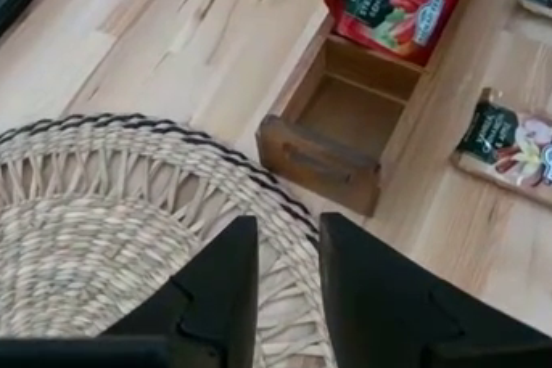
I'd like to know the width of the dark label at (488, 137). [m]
0.028 m

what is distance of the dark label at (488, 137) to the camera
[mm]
334 mm

